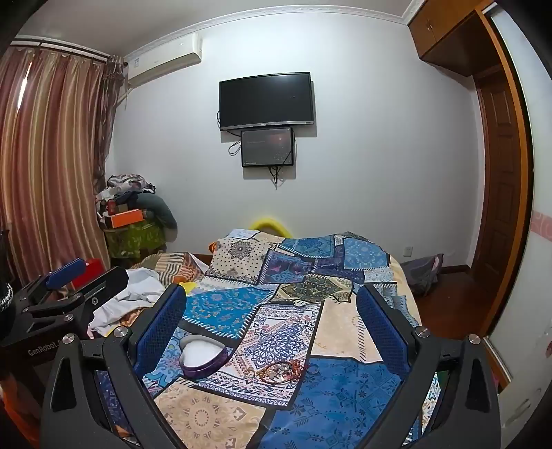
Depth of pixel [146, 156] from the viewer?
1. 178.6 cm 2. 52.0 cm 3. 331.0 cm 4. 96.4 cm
1

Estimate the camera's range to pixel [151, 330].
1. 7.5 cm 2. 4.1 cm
1

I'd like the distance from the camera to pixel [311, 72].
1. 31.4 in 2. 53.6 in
2

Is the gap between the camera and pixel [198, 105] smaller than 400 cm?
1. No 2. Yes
2

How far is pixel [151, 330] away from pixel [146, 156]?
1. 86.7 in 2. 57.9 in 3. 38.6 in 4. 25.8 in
1

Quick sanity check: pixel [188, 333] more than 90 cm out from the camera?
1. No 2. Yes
1

